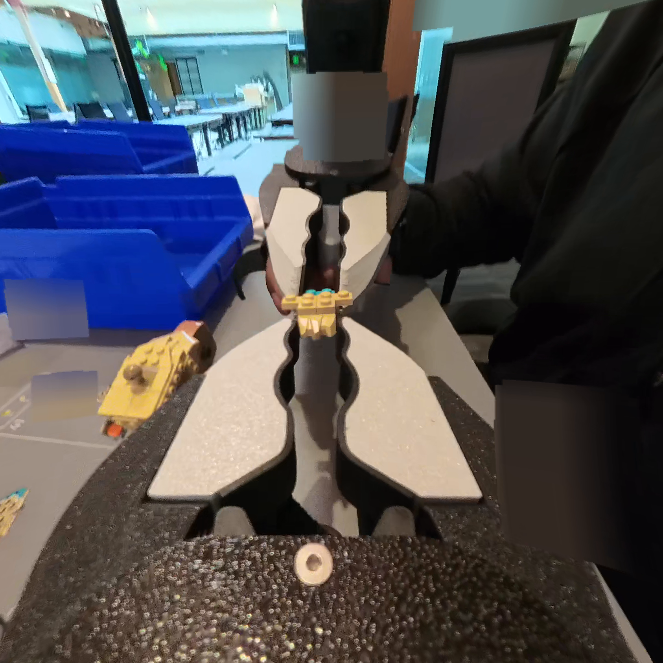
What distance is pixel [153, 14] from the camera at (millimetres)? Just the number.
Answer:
4713
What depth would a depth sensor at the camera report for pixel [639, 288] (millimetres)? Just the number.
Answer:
209
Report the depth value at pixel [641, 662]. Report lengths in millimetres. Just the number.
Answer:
125
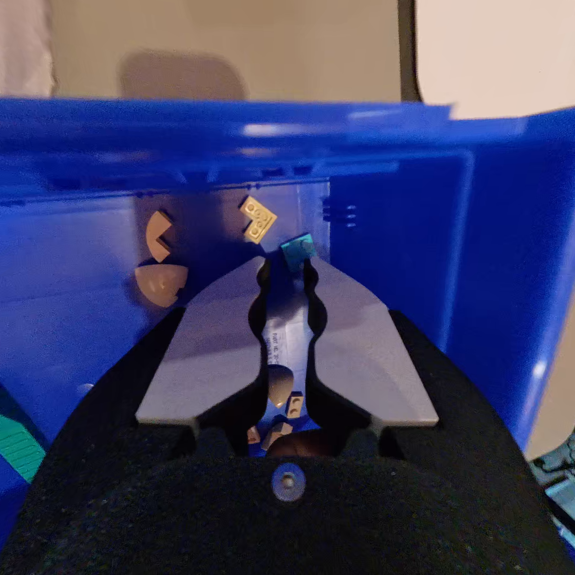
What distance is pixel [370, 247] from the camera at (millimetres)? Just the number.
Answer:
114
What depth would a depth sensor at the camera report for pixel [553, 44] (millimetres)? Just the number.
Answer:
146
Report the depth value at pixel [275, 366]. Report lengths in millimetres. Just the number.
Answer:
171
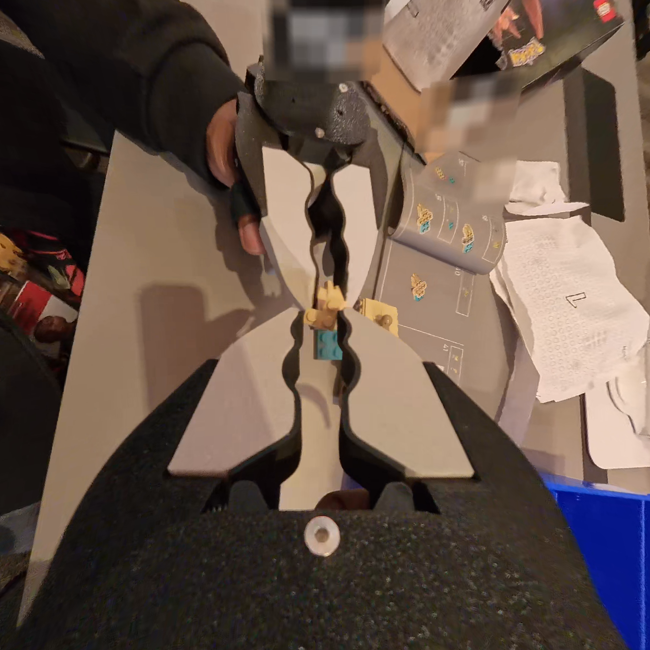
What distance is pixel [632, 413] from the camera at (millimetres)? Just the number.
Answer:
416
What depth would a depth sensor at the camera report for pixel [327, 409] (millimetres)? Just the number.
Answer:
283
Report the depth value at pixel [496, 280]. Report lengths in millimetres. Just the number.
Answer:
375
